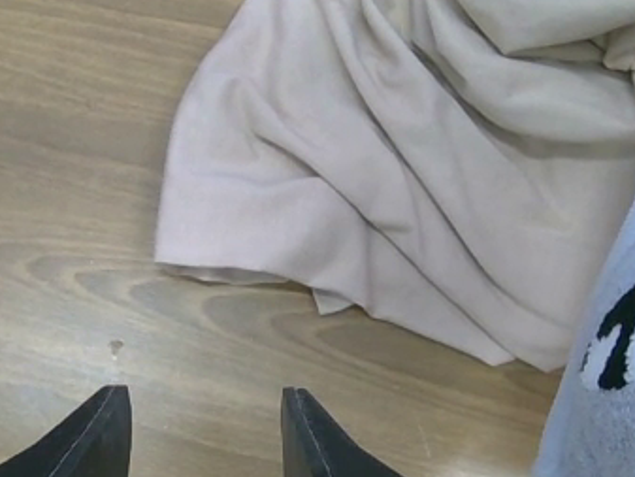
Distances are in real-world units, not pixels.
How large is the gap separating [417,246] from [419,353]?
53mm

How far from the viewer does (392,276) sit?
0.358 metres

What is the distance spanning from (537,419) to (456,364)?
0.156 feet

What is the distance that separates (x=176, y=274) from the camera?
35.3cm

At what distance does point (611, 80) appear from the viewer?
36.8 cm

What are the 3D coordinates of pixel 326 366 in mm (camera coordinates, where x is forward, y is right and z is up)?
(355, 4, -62)

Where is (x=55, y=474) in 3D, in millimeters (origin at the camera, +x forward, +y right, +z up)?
(91, -34, -31)

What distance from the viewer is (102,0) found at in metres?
0.381

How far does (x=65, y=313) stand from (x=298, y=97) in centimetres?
15.3

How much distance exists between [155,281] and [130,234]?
2.6 cm

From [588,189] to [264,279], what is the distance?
16.2 cm

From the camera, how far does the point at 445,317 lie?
0.361 meters

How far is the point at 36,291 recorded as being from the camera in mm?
340

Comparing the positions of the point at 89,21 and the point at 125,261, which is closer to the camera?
the point at 125,261

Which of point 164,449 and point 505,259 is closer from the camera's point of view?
point 164,449

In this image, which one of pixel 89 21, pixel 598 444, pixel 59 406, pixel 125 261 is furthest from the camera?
pixel 89 21

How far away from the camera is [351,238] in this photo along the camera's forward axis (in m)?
0.349

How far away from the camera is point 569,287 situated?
1.197 feet

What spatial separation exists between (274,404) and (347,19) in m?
0.191

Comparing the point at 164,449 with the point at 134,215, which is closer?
the point at 164,449

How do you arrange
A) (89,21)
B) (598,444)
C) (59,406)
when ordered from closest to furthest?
(598,444)
(59,406)
(89,21)

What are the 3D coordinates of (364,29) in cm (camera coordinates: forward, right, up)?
(37.9, 2.2, 10.2)

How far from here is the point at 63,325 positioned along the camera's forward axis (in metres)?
0.338
